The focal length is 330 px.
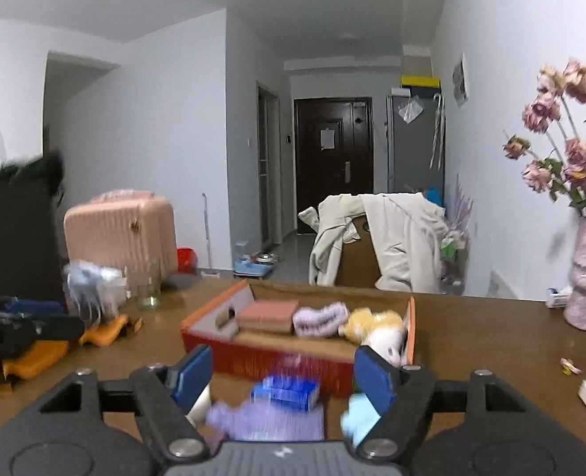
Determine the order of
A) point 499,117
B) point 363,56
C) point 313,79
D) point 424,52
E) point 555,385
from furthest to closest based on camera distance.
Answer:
1. point 313,79
2. point 363,56
3. point 424,52
4. point 499,117
5. point 555,385

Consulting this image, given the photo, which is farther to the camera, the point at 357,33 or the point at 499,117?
the point at 357,33

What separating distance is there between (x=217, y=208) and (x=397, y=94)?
2.018m

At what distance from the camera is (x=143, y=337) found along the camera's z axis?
0.555 m

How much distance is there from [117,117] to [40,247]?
3296 millimetres

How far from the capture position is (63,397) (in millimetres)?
66

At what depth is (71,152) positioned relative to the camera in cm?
337.0

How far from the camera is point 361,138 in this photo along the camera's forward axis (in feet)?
15.257

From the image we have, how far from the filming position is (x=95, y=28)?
240.2 centimetres

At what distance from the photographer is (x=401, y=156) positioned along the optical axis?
295.4 centimetres

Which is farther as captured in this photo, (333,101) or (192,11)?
(333,101)

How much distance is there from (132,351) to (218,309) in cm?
17.6

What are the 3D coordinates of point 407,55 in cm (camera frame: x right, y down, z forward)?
(132.3, -215.0, 324.2)

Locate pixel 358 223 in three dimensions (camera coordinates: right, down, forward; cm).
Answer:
(25.8, -5.9, 129.2)

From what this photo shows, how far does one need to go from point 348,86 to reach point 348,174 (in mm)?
1351

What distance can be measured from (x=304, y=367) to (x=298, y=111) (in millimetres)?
4899

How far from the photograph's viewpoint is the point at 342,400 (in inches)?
15.21

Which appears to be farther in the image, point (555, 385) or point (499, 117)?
point (499, 117)

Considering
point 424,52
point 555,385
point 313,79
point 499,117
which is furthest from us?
point 313,79

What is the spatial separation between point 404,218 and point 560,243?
1.978 ft

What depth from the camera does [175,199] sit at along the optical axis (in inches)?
122.87

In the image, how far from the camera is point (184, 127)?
2.939 meters

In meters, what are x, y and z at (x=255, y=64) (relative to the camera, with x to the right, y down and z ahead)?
(-0.412, -2.011, 3.406)
